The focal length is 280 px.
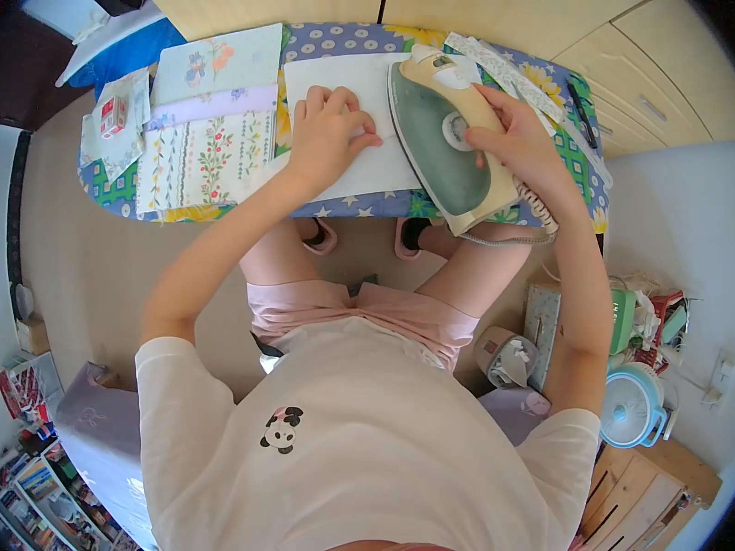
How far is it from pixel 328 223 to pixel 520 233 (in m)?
0.55

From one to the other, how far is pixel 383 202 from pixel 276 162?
0.14m

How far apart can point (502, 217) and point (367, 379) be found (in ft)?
0.88

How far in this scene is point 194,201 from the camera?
0.30 metres

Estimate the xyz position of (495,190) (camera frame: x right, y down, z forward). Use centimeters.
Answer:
(12.1, -8.0, 23.8)

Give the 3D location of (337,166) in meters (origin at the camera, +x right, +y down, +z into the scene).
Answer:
(-0.030, -0.115, 0.281)

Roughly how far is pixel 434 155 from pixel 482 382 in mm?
822

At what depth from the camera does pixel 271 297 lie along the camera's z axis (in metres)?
0.45

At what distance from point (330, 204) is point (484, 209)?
0.18 metres

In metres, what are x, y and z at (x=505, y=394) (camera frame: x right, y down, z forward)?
(0.462, 0.390, 0.799)

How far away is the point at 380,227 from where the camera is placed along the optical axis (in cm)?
90.0

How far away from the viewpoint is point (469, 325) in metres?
0.49

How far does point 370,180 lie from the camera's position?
1.075 feet

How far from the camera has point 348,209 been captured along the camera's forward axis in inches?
13.17

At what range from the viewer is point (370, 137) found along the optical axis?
0.998 feet

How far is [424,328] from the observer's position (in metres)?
0.49

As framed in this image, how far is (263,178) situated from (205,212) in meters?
0.09

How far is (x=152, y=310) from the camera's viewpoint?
0.765ft
